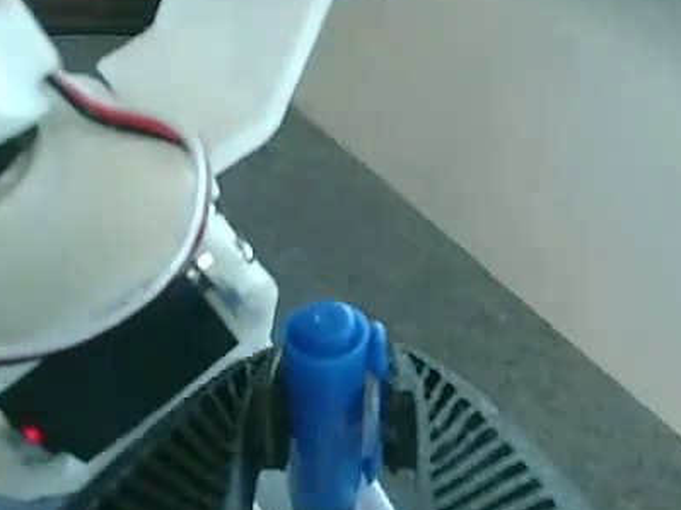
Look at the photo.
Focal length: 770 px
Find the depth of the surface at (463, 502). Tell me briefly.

It's 9 centimeters away.

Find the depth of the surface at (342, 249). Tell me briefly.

It's 55 centimeters away.

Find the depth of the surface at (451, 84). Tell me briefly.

It's 59 centimeters away.

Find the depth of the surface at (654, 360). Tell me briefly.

It's 50 centimeters away.

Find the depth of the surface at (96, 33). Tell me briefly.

It's 76 centimeters away.

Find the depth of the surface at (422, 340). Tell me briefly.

It's 50 centimeters away.

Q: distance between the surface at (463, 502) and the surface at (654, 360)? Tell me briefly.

It's about 45 centimeters.

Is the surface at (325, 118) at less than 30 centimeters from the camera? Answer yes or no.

no

